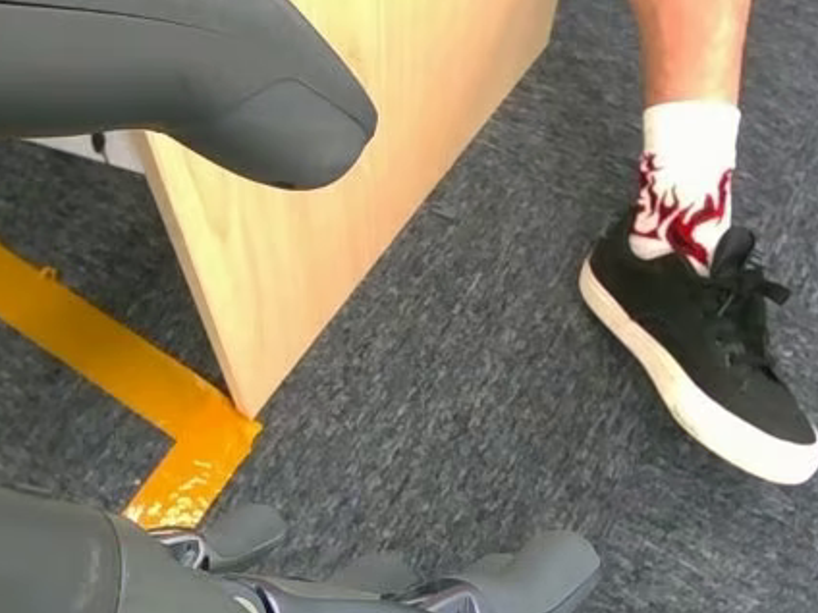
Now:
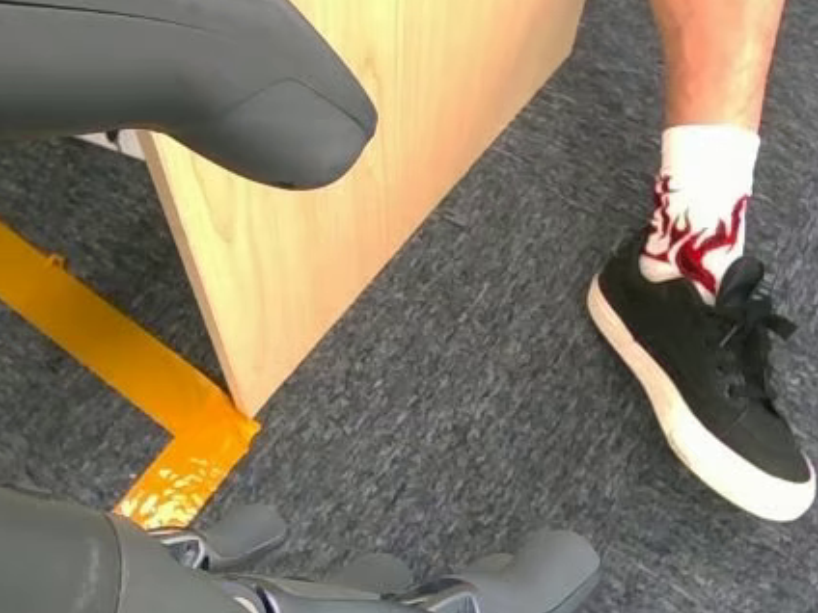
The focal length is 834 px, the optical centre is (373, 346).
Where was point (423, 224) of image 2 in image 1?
[412, 218]
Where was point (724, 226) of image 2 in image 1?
[711, 200]
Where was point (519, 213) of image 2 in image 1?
[507, 202]
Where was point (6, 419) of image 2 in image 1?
[7, 432]
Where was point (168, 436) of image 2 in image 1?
[170, 441]
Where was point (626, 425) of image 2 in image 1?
[624, 405]
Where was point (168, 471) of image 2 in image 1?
[173, 475]
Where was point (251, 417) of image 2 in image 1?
[252, 417]
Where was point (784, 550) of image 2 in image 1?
[787, 519]
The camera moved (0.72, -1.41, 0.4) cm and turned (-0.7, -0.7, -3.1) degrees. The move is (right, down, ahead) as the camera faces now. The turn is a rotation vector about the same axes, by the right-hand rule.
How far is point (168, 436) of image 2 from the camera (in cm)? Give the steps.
Same point in image 1: (170, 441)
Lens distortion: small
With the camera's turn undone = (170, 441) rotated by (0.7, 0.7, 3.1) degrees = (176, 420)
Shift in y = 420 - 436 = -16 px
Pixels from centre = 420 - 346 = 74 px
Depth = (focal length · move down - pixels from centre · move ahead) / shift = (834 · (-1.41) - 74 · 0.4) / (-16) = (-1175.94 - 29.6) / (-16) = -1205.54 / (-16) = 75.3 cm
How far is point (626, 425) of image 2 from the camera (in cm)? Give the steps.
Same point in image 1: (624, 405)
Lens distortion: small
With the camera's turn undone = (624, 405) rotated by (0.7, 0.7, 3.1) degrees = (632, 409)
Shift in y = 409 - 425 = -16 px
Pixels from centre = 409 - 346 = 63 px
Depth = (focal length · move down - pixels from centre · move ahead) / shift = (834 · (-1.41) - 63 · 0.4) / (-16) = (-1175.94 - 25.2) / (-16) = -1201.14 / (-16) = 75.1 cm
